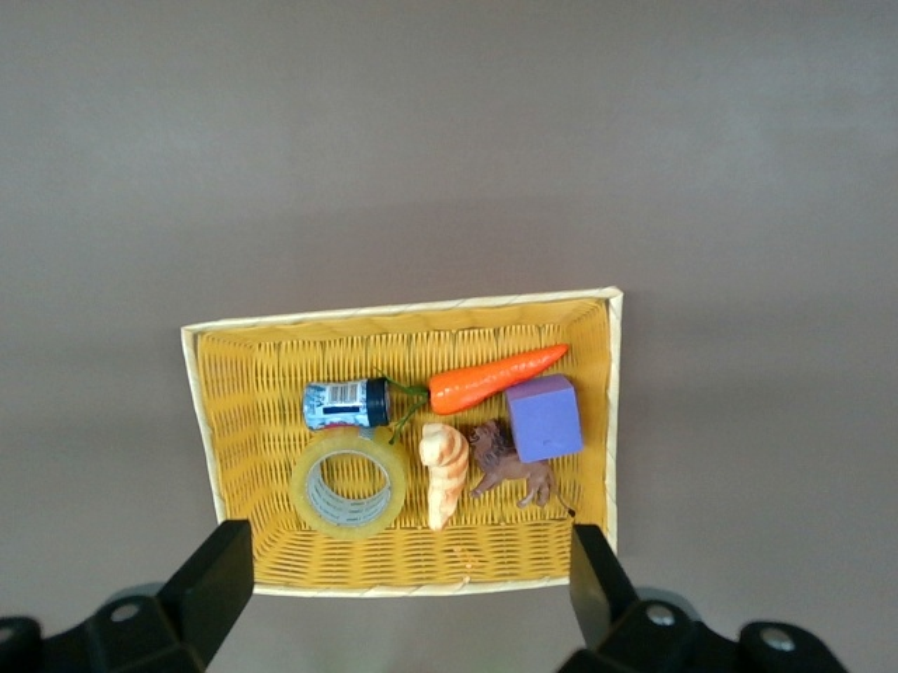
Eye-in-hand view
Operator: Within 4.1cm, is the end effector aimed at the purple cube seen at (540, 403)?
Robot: No.
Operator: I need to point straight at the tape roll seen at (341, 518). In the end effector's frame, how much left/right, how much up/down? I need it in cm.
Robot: left: 9.7, then down: 16.3
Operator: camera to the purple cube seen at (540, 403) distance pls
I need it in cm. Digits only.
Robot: 49.5
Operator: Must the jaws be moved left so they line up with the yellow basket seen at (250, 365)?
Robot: Yes.
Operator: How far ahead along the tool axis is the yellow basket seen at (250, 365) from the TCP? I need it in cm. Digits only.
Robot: 38.1
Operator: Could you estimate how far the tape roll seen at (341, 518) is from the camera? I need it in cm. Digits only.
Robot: 54.2
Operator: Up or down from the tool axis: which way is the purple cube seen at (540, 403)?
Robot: down
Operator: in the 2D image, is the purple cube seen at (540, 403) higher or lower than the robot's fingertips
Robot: Higher.
